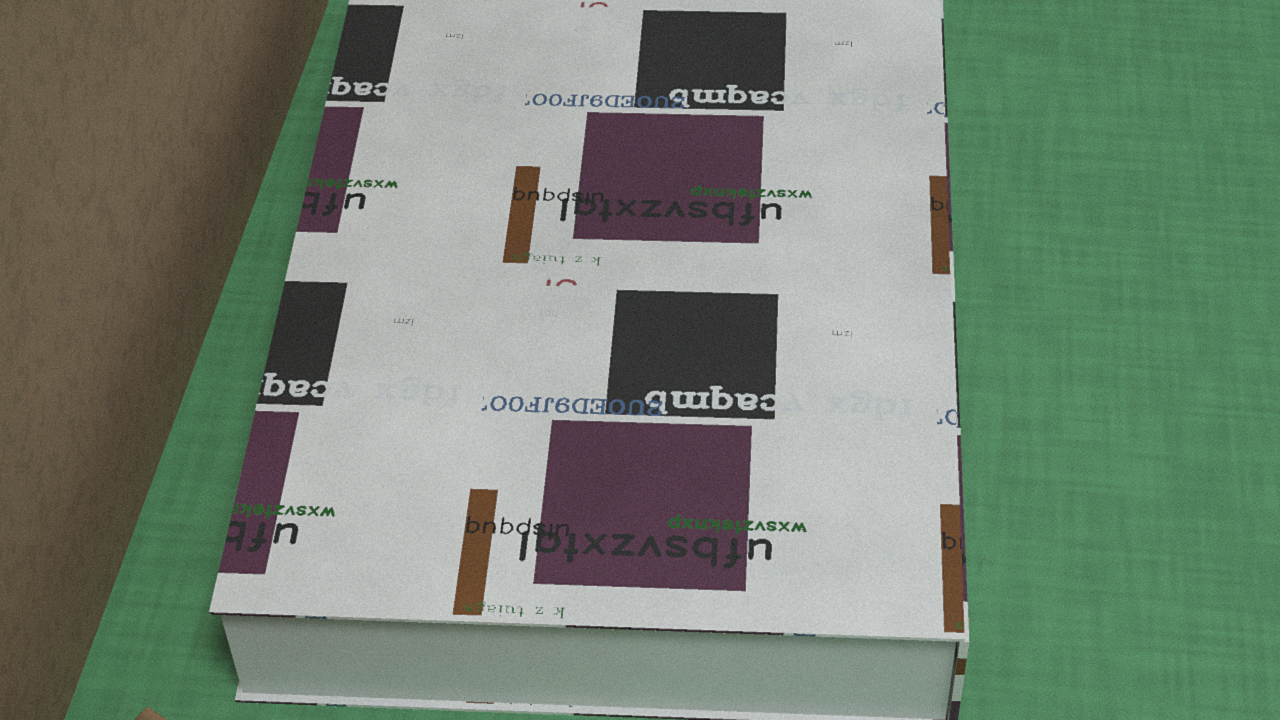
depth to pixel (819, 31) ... 61 cm
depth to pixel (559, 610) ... 49 cm
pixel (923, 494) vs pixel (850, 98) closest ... Pixel (923, 494)
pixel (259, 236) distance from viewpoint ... 62 cm
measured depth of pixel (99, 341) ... 52 cm
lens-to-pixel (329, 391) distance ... 53 cm
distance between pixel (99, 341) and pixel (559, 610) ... 12 cm
